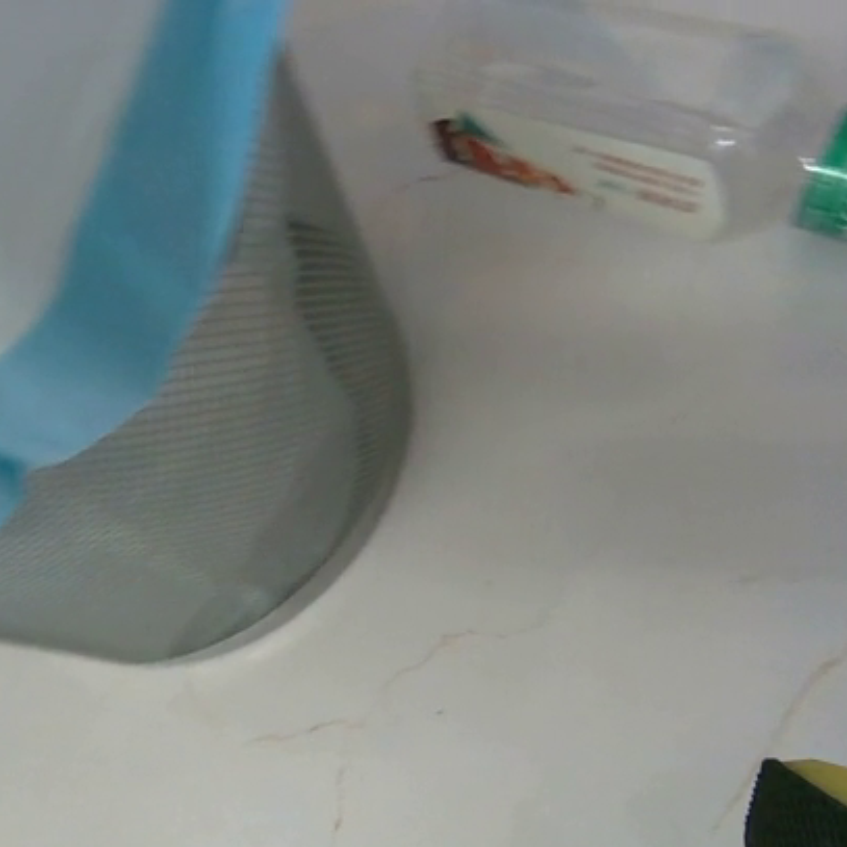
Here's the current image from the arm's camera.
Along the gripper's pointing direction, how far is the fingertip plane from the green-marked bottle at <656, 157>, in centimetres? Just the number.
23.2

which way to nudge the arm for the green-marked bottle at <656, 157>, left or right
right

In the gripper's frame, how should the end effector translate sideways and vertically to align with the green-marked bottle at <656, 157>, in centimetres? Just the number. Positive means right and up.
(10.4, 5.2)

